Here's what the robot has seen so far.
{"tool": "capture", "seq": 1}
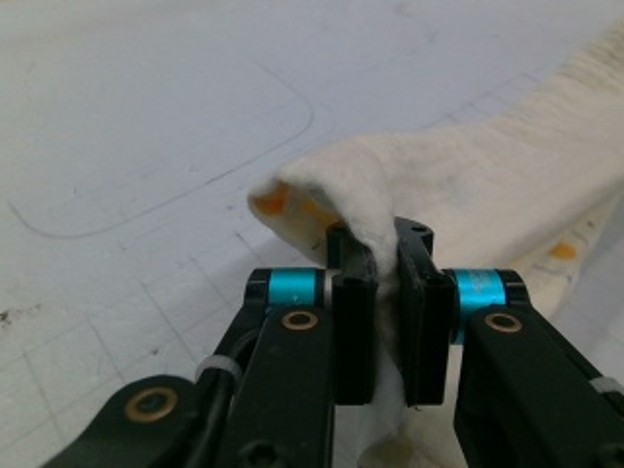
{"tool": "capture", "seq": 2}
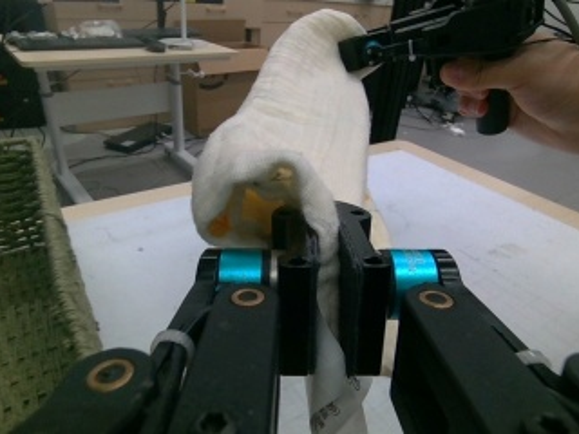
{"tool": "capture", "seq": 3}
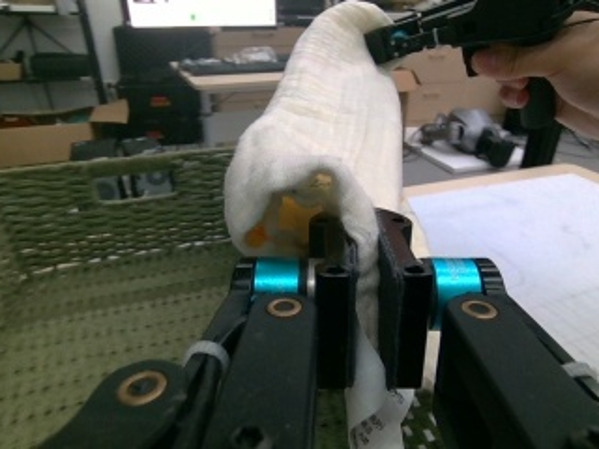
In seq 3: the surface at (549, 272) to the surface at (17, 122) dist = 2779 mm.
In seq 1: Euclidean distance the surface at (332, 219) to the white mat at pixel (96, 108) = 162 mm.
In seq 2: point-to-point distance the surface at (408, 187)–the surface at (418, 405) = 563 mm.
